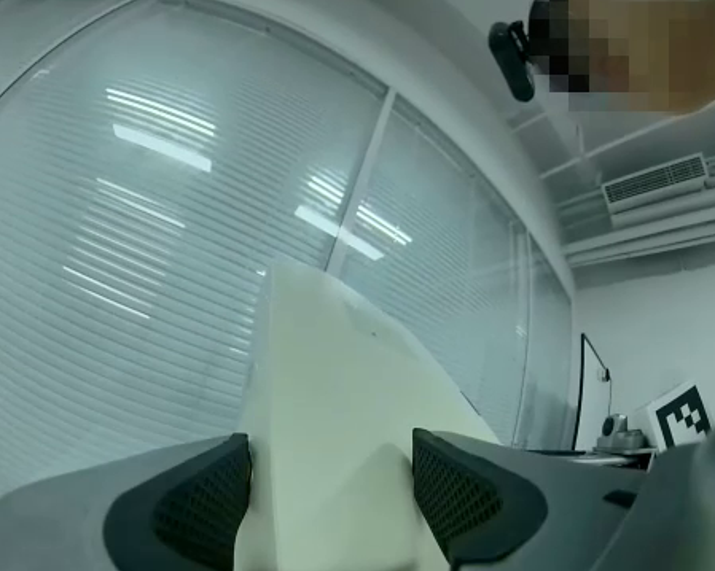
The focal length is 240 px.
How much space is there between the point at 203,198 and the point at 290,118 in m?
0.355

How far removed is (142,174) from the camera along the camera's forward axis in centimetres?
36.1

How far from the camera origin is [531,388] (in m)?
1.061

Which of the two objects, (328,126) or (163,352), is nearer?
(163,352)

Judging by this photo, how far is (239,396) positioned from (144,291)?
0.269m

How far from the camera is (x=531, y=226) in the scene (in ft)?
4.533

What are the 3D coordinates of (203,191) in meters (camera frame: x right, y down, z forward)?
(-0.313, -0.206, 0.429)

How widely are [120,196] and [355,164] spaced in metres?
0.593

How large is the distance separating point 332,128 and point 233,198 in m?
0.396

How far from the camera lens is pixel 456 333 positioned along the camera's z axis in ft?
2.538

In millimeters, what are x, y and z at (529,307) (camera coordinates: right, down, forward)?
(915, 96, 1165)

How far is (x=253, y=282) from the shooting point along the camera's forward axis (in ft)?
1.494

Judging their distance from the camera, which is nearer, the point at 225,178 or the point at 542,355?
the point at 225,178

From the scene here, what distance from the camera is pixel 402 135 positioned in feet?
2.782

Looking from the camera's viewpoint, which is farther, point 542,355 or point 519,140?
point 519,140

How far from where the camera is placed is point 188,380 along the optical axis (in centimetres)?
34.6

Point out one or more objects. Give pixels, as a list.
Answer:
- folder [333, 433]

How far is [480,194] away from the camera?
1088mm
